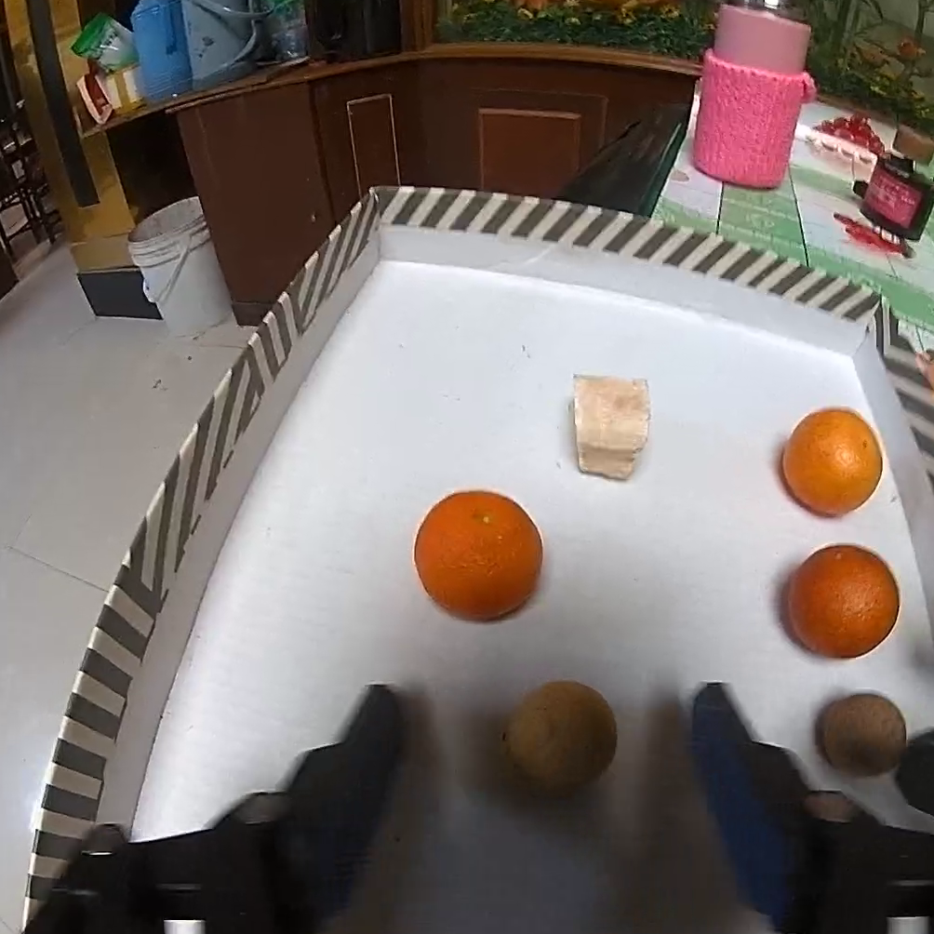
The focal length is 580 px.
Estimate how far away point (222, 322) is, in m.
1.433
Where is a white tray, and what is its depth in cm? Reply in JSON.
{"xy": [351, 243], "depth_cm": 18.4}
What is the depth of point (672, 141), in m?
0.387
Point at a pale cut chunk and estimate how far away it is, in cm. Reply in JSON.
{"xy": [612, 425], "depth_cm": 15.3}
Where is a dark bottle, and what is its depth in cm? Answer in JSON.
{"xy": [897, 190], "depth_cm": 31.4}
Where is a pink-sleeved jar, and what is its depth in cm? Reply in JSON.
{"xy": [749, 95], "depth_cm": 28.7}
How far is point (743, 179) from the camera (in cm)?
34.6
